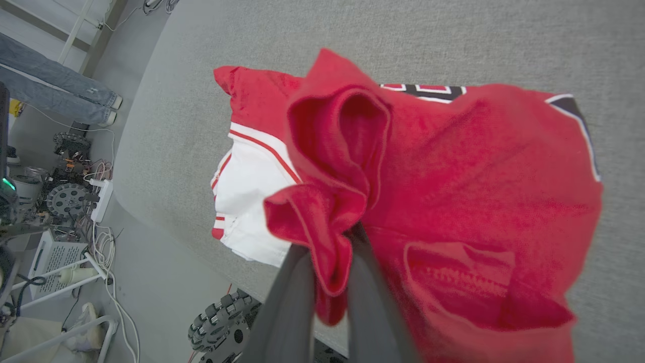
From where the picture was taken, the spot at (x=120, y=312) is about 140.6 cm away.
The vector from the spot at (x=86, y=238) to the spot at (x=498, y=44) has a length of 261.0 cm.
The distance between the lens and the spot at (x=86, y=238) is 184.0 cm.
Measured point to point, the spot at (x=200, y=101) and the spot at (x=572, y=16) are 37.6 cm apart.
